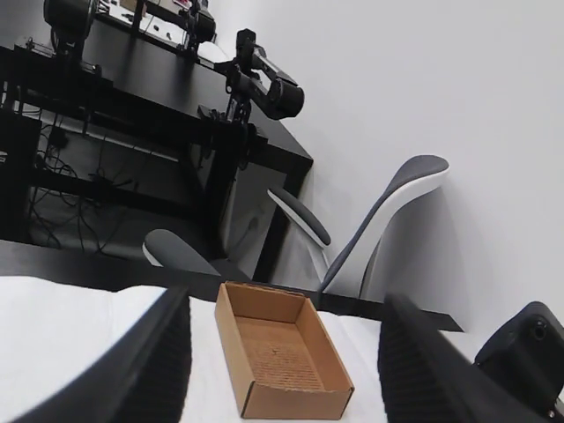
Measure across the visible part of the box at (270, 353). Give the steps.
Real size: about 11.6 cm
Edge pixels: (226, 365), (331, 339)
Size in the image = sqrt((331 - 226)^2 + (365 - 339)^2) = 108 px
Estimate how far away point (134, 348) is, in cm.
8.8
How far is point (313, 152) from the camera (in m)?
1.147
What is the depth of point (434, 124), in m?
0.814
